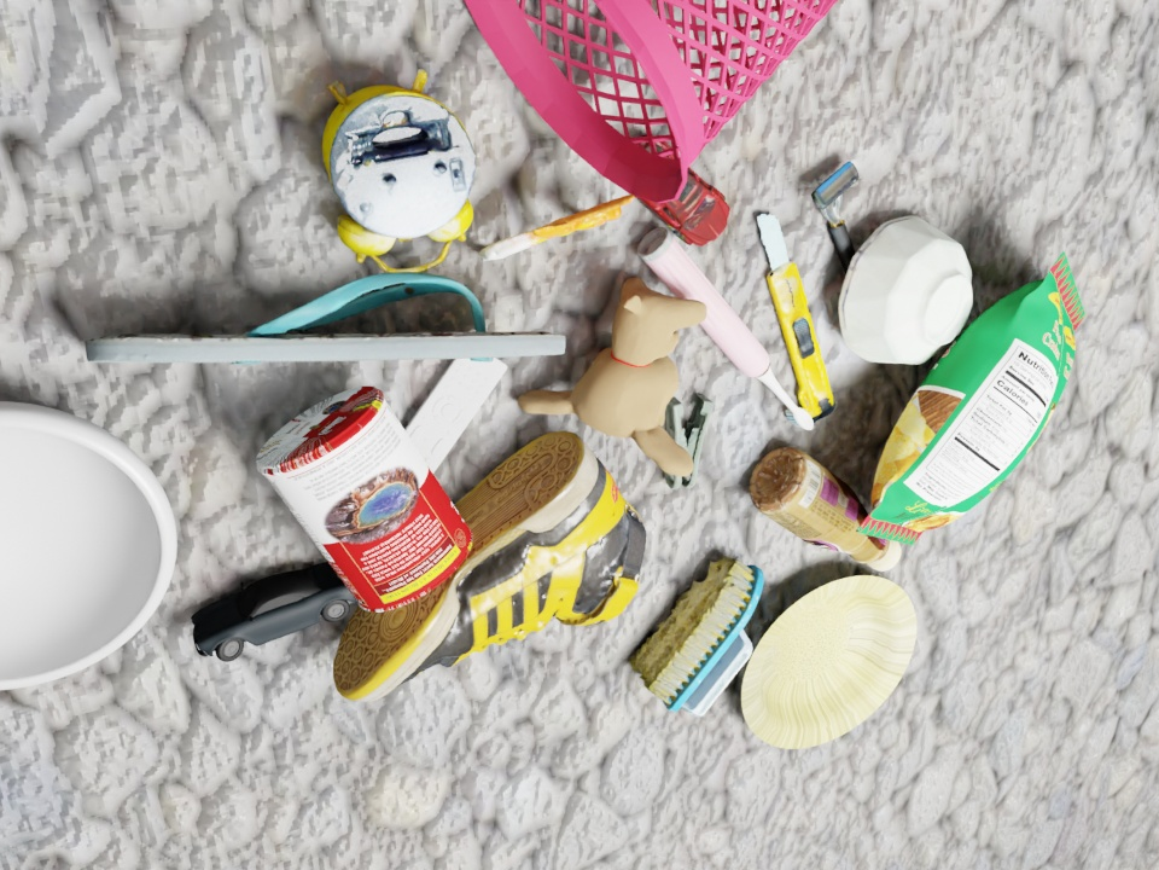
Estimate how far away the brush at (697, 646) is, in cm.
92.3
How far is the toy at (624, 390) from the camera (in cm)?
75.8
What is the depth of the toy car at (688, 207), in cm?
74.8
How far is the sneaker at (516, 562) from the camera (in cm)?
79.2
